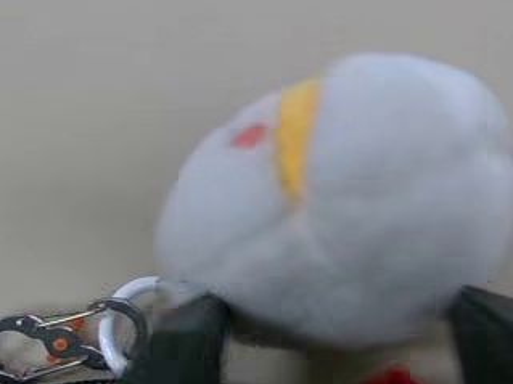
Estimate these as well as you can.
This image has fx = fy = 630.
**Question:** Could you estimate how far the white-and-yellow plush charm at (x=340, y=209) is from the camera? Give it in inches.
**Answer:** 3in

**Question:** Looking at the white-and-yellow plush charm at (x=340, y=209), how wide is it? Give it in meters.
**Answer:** 0.05m

